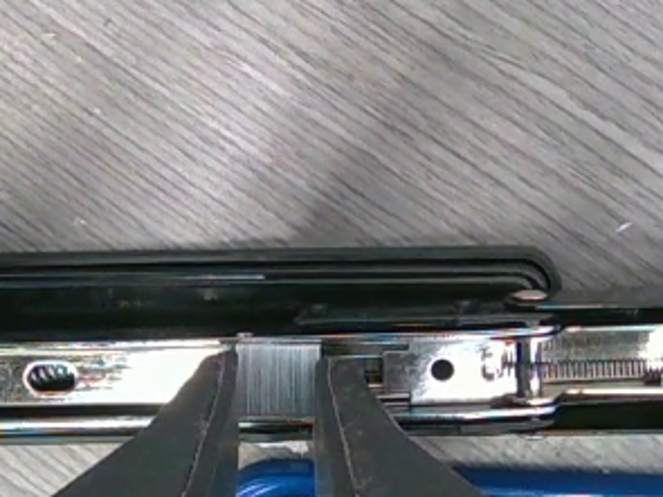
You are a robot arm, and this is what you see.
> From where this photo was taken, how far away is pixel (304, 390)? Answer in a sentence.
Pixel (304, 390) sits 14.7 centimeters from the camera.
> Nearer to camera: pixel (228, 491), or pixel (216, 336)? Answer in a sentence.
When pixel (228, 491) and pixel (216, 336) are compared by distance to the camera, the closer is pixel (228, 491).
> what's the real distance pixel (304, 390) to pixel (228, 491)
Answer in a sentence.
A string stretched from pixel (304, 390) to pixel (228, 491) would measure 3.5 centimeters.
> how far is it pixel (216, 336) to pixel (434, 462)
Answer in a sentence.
Measured point to point, pixel (216, 336) and pixel (434, 462) are 7.4 centimeters apart.
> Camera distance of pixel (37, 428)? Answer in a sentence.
Pixel (37, 428) is at a depth of 16.1 centimeters.
